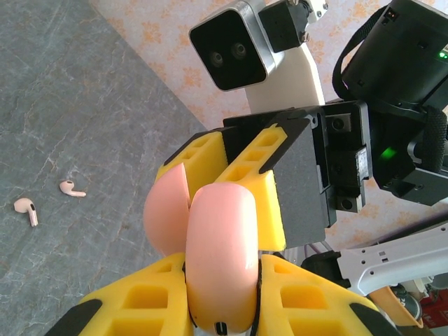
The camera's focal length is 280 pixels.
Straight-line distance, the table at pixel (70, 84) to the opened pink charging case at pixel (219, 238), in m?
I get 0.47 m.
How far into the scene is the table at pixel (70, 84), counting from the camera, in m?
It's roughly 0.44 m from the lens.
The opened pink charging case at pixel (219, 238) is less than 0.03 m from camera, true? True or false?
false
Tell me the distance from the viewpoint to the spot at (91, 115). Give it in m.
About 0.44 m.
